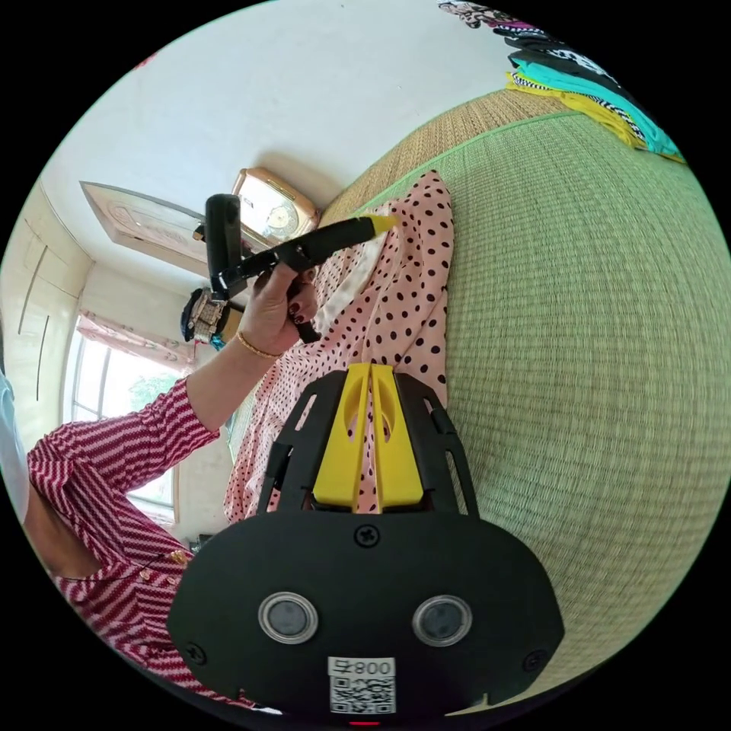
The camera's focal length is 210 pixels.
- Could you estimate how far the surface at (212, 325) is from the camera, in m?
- 1.852 m
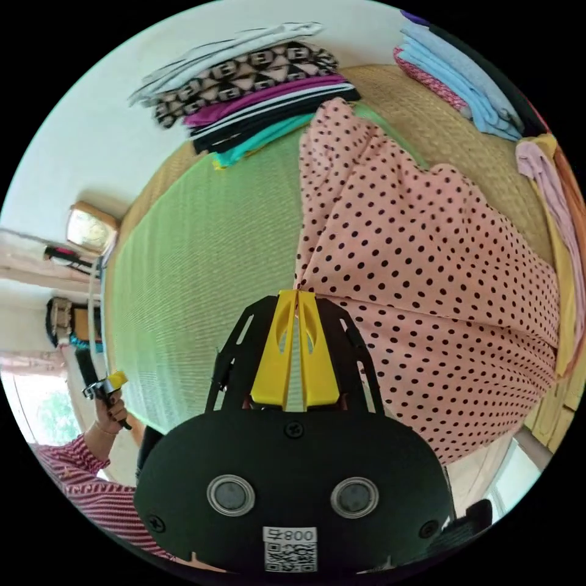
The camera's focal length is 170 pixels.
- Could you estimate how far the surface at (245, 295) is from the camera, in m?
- 0.305 m
